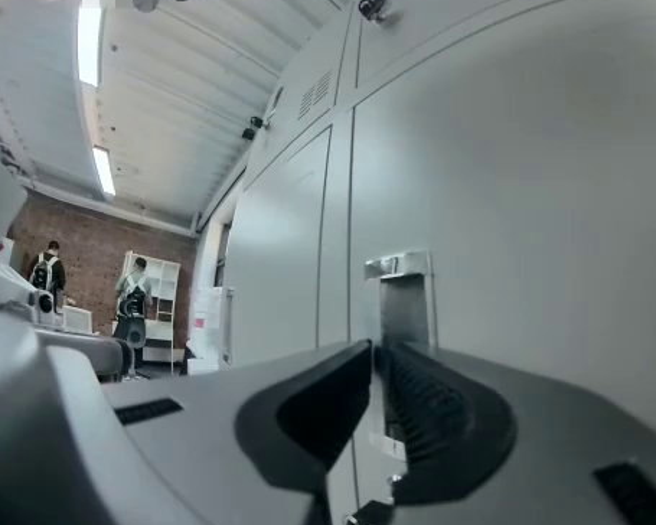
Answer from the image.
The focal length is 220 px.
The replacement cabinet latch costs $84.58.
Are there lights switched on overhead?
Yes, there are bright lights on the ceiling.
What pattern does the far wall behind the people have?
Reddish-brown brick
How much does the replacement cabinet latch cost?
$84.58
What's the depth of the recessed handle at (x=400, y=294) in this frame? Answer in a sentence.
It's 11.4 centimeters away.
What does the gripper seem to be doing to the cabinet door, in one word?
Opening
